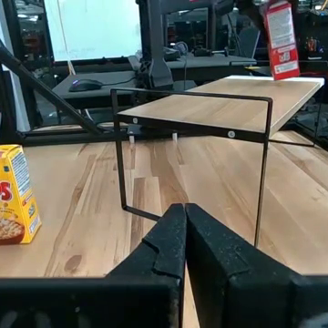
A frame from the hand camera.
Question: In this picture, how far from the camera is the spot at (232, 107)? Answer in inches. Roughly is fine.
Answer: Approximately 15 in.

Question: Using depth, how far is the spot at (110, 35) from the spot at (317, 166)? Answer in inches. Roughly is fine.
Answer: Approximately 134 in.

Question: From this vantage point, how far off is the spot at (110, 35)? Answer in inches. Roughly is fine.
Answer: Approximately 136 in.

Question: distance camera the spot at (278, 213)
Answer in inches. Roughly is fine.
Answer: Approximately 17 in.

